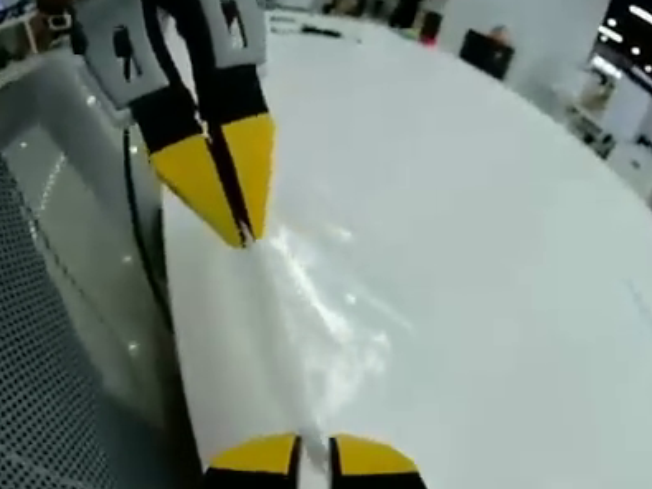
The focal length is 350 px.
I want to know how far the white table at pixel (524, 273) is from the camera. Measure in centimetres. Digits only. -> 35.7
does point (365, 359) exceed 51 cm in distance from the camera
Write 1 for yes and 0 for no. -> 0
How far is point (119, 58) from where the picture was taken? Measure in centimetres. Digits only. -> 9.4
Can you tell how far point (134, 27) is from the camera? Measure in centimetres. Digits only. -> 9.2
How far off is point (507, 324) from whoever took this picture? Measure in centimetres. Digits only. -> 29.2
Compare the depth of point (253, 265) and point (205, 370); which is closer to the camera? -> point (205, 370)
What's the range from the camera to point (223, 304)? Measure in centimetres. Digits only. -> 22.1
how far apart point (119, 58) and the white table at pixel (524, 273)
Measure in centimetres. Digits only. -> 41.1
